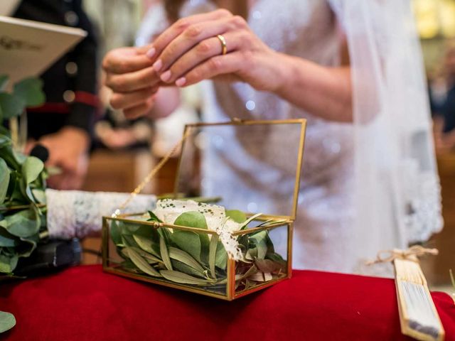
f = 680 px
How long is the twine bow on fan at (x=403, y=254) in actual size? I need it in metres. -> around 0.064m
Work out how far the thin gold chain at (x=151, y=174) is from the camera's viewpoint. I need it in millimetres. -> around 657mm
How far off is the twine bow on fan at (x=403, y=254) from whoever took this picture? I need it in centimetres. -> around 60.1cm
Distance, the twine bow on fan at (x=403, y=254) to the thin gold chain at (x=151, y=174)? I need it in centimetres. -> around 24.6cm
